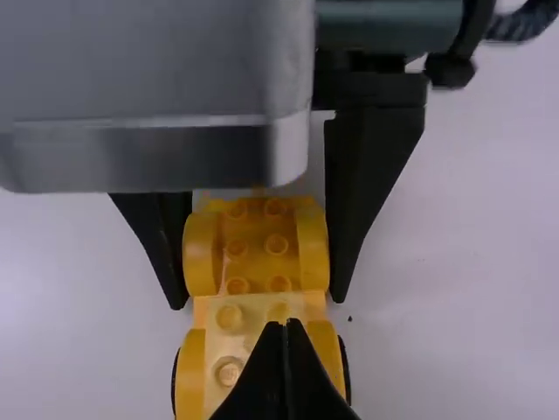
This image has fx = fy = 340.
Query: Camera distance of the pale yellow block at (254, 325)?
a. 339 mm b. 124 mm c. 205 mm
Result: b
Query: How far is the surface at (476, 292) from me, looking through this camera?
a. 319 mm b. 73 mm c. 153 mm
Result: c
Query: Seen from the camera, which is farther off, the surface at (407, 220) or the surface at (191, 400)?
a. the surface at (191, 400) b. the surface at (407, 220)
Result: b
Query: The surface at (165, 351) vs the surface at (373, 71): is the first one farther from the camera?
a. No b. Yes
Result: b
